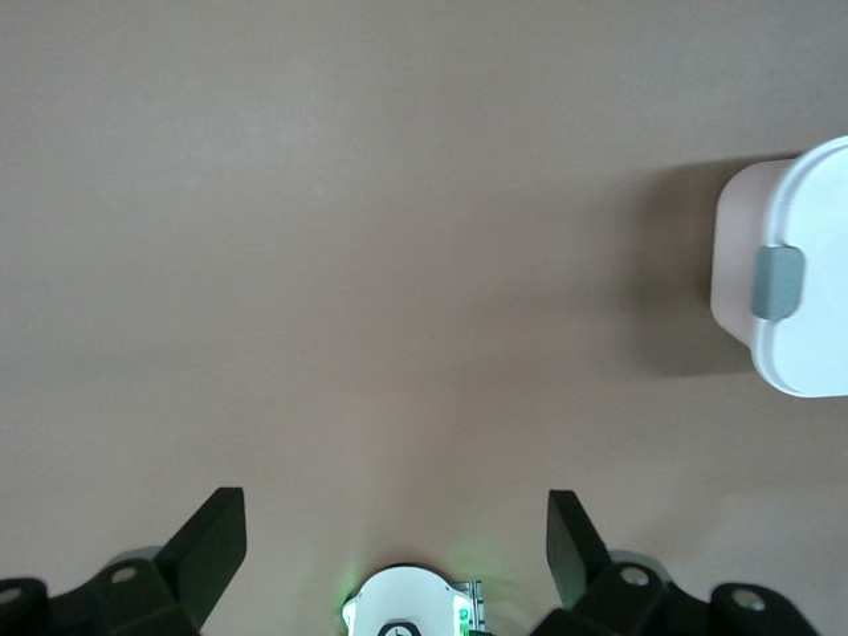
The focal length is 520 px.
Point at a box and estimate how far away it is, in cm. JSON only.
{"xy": [796, 273], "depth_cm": 44.4}
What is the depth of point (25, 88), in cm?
54.6
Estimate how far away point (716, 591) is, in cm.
10.0
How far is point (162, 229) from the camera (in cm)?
59.0
